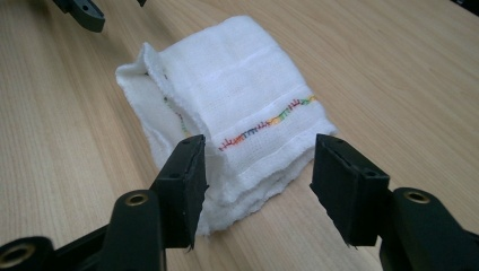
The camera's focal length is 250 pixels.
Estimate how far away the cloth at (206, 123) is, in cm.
18.0
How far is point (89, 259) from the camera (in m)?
0.062
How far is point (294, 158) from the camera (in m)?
0.162
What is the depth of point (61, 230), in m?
0.139
